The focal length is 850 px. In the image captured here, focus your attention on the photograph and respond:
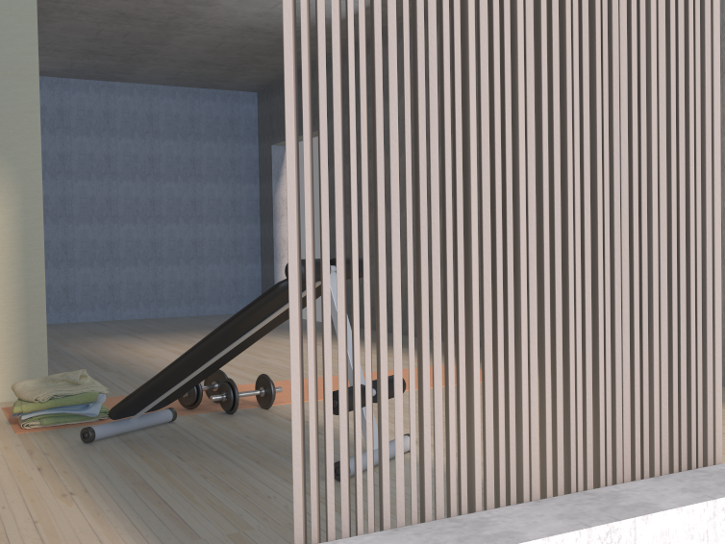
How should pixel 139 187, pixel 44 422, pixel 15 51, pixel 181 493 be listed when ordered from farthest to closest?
pixel 139 187 > pixel 15 51 > pixel 44 422 > pixel 181 493

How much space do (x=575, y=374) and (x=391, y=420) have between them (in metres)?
2.12

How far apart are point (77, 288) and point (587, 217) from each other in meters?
8.81

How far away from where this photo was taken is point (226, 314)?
1052 cm

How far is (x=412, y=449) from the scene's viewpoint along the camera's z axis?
63.9 inches

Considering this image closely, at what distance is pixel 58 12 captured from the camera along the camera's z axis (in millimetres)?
7079

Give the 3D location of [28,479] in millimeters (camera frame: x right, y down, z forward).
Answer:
(-1163, 722, 2995)

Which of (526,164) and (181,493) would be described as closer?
(526,164)

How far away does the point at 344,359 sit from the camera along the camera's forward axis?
155cm

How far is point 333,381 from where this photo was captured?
16.6 feet

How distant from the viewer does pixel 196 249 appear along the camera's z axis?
34.2 feet

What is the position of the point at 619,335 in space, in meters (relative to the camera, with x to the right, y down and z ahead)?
(0.56, 0.14, 1.86)

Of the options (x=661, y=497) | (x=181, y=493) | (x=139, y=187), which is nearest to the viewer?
(x=661, y=497)

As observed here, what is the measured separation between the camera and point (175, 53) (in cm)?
856

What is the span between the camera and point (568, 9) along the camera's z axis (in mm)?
1774

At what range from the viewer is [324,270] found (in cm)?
153

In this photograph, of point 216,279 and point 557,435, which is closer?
point 557,435

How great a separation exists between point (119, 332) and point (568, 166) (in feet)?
24.0

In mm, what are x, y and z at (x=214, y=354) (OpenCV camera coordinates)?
(-587, 327, 3405)

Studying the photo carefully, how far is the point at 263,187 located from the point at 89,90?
230cm

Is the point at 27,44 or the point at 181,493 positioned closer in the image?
the point at 181,493

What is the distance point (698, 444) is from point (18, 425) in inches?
121

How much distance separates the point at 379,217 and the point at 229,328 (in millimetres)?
1724
